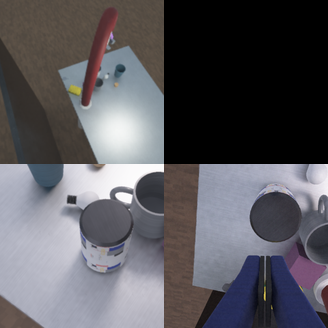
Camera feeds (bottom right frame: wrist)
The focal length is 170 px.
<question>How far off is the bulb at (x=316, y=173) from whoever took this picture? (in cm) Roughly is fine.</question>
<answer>27 cm.</answer>
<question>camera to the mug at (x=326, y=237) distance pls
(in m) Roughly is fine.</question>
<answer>0.35 m.</answer>
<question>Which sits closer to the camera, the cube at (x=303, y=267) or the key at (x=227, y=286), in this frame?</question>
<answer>The cube.</answer>
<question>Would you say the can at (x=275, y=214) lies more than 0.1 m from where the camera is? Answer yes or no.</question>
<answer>Yes.</answer>
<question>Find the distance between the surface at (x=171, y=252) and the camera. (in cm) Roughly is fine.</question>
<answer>137 cm.</answer>
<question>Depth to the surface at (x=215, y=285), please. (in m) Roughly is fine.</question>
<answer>0.45 m.</answer>
